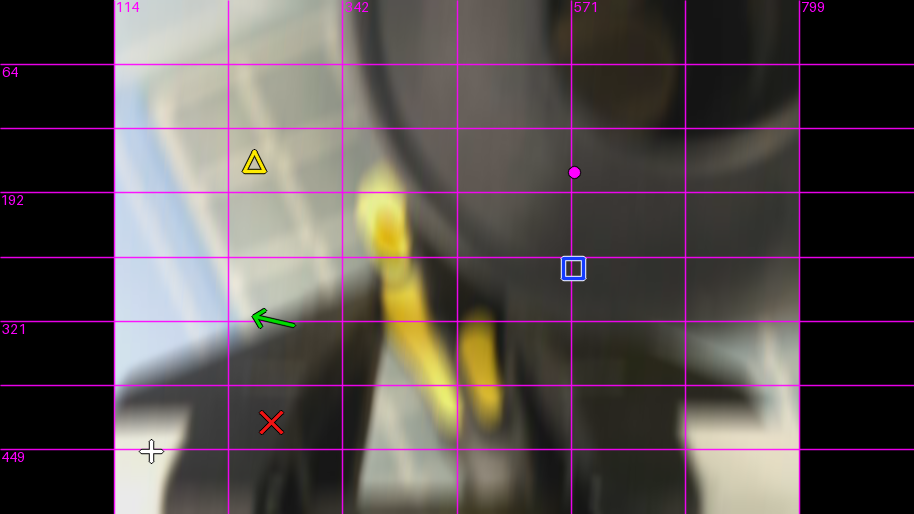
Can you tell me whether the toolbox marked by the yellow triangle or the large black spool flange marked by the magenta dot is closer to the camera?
Of the toolbox marked by the yellow triangle and the large black spool flange marked by the magenta dot, the shallower in depth is the large black spool flange.
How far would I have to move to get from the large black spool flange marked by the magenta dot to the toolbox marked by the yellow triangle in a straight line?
As the crow flies, the large black spool flange marked by the magenta dot to the toolbox marked by the yellow triangle is 4.8 inches.
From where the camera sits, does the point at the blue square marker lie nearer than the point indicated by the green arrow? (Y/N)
Y.
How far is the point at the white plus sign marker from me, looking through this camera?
The distance from the camera to the point at the white plus sign marker is 3.1 inches.
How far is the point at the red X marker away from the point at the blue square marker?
The point at the blue square marker lies at a distance from the point at the red X marker of about 1.6 inches.
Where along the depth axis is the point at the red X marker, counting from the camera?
The point at the red X marker appears at a camera distance of 3.2 inches.
